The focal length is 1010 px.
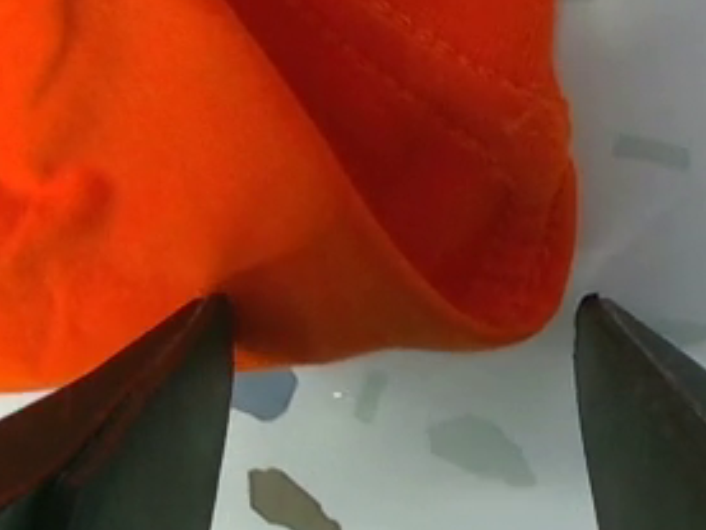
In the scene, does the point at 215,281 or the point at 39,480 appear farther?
the point at 215,281

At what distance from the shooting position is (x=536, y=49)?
130 millimetres

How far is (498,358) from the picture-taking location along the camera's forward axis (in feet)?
0.518

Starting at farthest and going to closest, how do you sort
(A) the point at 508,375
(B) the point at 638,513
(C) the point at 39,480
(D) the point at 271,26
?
(A) the point at 508,375
(D) the point at 271,26
(B) the point at 638,513
(C) the point at 39,480

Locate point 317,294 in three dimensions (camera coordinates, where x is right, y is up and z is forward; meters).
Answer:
(-0.005, -0.004, 0.144)

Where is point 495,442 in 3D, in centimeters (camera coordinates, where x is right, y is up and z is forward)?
(2.3, -2.9, 16.5)

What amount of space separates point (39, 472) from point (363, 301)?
2.56 inches

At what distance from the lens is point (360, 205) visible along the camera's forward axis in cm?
13.4

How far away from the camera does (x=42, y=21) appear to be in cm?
13.4

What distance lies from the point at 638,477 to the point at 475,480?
0.193 ft

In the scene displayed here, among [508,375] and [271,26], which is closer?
[271,26]

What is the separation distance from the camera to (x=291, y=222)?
13.8 cm

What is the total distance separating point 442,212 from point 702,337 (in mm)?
45

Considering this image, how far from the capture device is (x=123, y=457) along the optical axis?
9.5 cm

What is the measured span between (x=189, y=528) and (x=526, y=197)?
0.061m

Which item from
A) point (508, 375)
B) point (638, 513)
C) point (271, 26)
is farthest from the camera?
point (508, 375)

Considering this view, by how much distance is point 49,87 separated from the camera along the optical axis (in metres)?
0.139

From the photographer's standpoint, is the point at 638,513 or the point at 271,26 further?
the point at 271,26

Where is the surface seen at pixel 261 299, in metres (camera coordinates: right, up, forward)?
(-0.013, -0.005, 0.148)

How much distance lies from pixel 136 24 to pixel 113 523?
0.066 m

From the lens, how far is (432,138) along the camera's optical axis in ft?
0.445

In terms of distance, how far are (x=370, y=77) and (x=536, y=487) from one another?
76mm

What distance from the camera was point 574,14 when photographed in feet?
0.431
